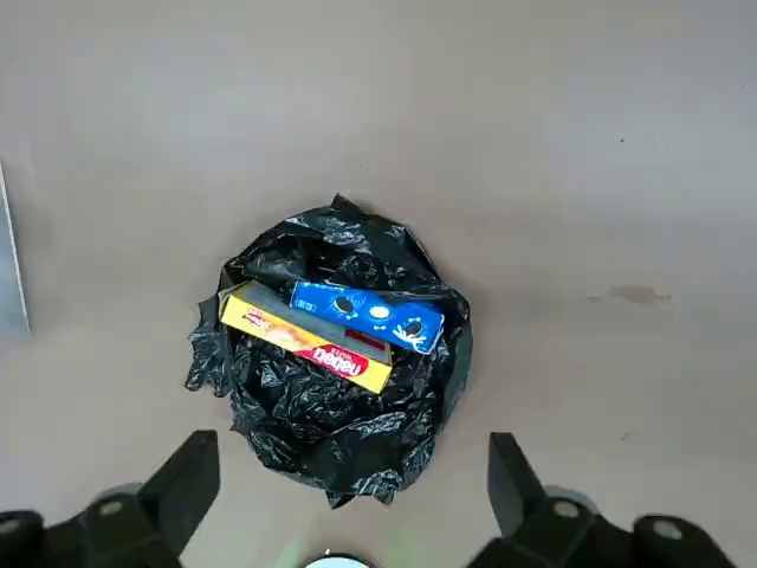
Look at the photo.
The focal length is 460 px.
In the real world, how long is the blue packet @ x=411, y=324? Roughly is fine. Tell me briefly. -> It's about 18 centimetres long.
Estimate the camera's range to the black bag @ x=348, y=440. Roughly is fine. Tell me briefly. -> Maybe 62 centimetres.
